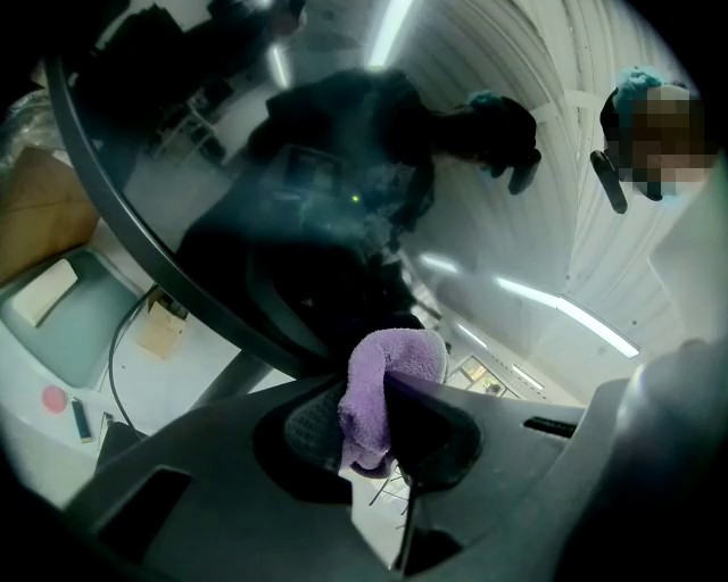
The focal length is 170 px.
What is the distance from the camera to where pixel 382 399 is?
10.0 cm
